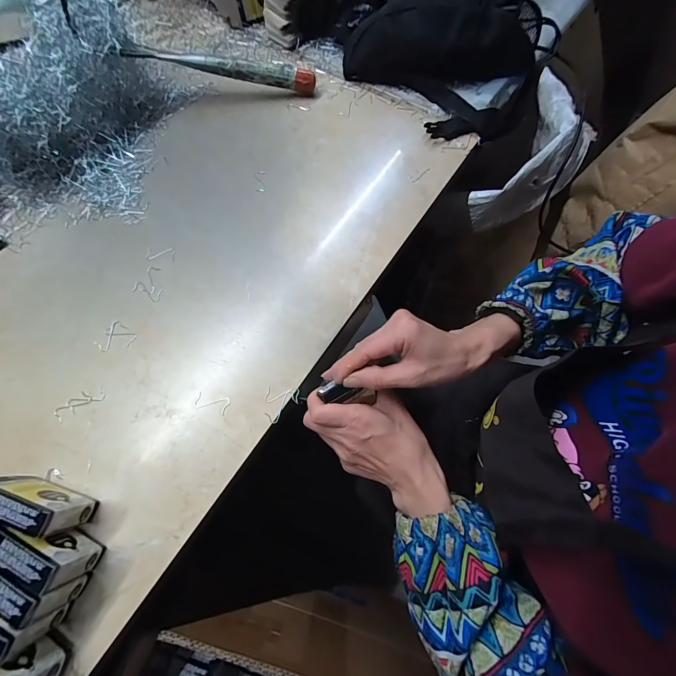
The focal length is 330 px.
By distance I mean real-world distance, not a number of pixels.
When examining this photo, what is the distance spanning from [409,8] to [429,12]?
28 millimetres

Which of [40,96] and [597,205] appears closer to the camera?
[40,96]

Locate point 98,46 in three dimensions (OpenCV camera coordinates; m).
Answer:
(-0.287, -0.350, 0.392)

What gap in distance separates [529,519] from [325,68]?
2.138ft

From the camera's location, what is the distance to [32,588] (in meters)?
0.236

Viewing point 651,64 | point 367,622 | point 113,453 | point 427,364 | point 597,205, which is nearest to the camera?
point 427,364

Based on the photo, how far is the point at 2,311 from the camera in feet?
1.225

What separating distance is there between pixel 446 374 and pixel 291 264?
226mm

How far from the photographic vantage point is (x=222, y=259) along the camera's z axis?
40.3cm

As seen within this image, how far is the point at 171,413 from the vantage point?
1.092ft

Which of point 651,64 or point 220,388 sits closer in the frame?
point 220,388

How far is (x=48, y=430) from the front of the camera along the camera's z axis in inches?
12.94

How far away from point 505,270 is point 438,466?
1.871 ft

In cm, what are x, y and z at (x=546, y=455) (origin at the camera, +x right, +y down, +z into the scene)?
(15.1, 8.5, 23.6)

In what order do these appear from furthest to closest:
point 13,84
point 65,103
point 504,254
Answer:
1. point 504,254
2. point 65,103
3. point 13,84

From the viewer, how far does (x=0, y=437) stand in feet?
1.072

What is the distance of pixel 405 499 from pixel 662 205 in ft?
2.971

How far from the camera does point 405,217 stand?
1.384ft

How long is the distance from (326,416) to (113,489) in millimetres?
215

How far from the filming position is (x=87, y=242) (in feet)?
1.337

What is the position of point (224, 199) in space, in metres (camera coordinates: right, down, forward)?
(-0.150, -0.182, 0.430)

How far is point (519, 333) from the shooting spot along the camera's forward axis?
0.321 metres

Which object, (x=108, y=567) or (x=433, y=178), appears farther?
(x=433, y=178)
